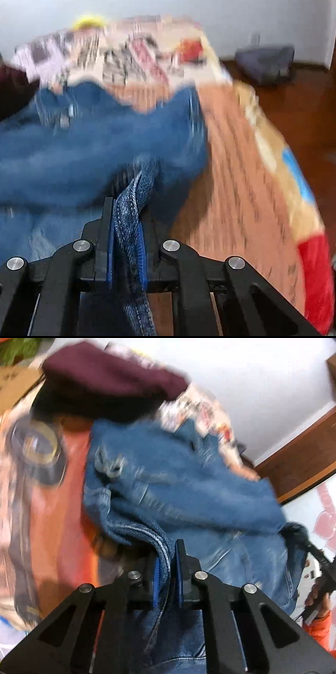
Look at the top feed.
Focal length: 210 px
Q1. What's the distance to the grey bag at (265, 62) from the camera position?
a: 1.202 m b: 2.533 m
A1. a

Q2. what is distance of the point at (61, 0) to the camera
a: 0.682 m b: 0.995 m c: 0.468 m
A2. b

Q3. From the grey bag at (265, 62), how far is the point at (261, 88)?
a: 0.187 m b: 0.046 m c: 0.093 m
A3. a

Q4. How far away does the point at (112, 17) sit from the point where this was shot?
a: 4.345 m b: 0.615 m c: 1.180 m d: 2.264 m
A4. c

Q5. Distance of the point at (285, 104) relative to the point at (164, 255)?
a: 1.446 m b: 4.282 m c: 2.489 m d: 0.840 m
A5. a

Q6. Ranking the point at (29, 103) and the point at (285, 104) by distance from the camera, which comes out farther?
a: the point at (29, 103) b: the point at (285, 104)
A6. b

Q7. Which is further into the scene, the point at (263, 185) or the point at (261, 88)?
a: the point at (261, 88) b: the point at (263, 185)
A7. a

